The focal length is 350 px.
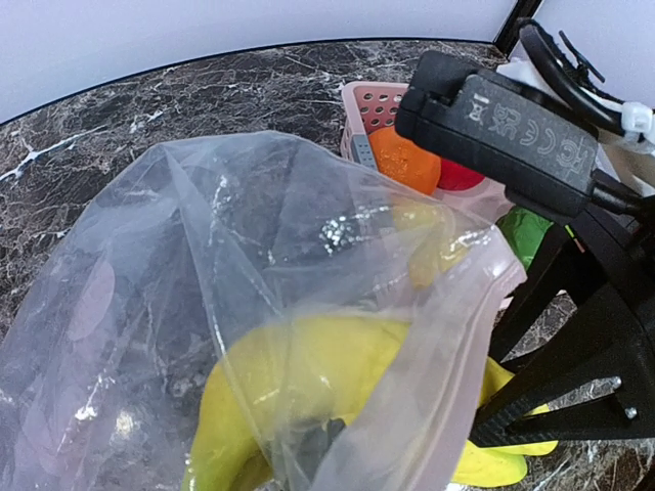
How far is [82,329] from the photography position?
0.241m

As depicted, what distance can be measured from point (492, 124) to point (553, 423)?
108 millimetres

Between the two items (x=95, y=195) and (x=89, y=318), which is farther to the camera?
(x=95, y=195)

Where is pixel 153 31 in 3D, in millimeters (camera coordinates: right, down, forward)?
(-210, -273, 353)

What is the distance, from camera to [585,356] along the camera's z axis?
0.071 meters

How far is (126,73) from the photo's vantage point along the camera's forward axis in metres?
0.386

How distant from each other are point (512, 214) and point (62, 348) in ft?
1.344

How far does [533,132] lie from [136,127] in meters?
0.381

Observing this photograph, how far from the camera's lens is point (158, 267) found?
0.270 metres

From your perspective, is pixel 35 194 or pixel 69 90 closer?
pixel 35 194

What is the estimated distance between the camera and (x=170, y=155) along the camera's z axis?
0.981 feet

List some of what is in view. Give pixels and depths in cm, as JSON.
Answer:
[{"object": "orange", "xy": [404, 164], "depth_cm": 26.6}, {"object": "bag", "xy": [205, 235], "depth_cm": 28.1}]

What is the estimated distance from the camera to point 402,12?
46.1cm

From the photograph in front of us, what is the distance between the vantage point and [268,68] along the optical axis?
397 millimetres

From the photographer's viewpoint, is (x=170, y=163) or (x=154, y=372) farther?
(x=170, y=163)

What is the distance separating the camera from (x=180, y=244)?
27.8 centimetres

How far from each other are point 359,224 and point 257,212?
89 millimetres

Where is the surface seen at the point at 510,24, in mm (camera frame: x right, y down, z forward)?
(372, -433, 517)
